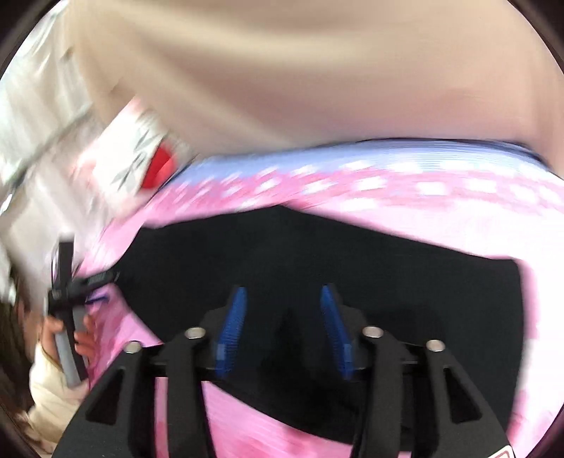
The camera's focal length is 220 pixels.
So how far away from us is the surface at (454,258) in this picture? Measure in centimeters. 15.9
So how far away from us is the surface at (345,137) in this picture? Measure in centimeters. 38.1
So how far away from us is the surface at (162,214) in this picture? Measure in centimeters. 48.2
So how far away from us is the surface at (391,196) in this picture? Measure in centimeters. 26.4
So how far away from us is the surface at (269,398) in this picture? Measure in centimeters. 13.2
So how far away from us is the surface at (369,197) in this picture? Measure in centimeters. 27.5
